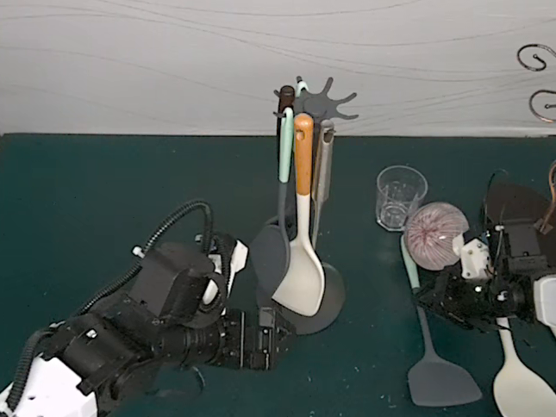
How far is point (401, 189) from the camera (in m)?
1.10
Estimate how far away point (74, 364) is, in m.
0.53
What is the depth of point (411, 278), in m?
1.02
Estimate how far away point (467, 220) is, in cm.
103.4
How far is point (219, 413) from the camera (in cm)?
87.9
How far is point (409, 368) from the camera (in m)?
0.92
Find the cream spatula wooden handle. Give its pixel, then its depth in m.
(521, 395), 0.887 m
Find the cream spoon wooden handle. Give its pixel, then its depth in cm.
(302, 292), 89.5 cm
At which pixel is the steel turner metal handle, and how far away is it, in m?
(324, 140), 0.704 m
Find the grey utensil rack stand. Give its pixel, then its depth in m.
(321, 105), 0.715 m
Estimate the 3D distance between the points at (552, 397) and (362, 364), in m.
0.27
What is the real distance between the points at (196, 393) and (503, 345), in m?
0.52
